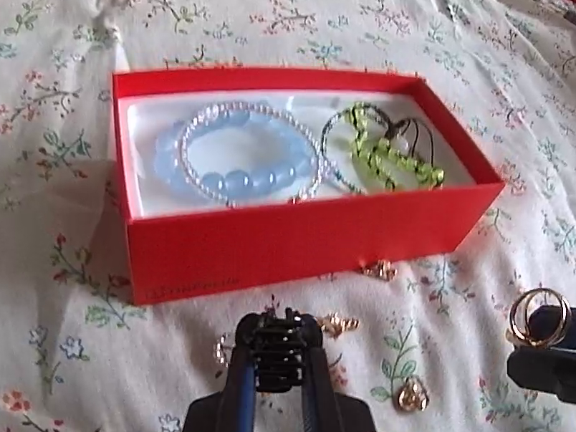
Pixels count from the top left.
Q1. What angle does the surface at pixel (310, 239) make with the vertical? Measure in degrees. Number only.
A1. 5

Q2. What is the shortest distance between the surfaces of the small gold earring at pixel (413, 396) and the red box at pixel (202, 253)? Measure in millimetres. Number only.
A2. 57

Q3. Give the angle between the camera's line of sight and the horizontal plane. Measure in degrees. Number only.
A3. 50

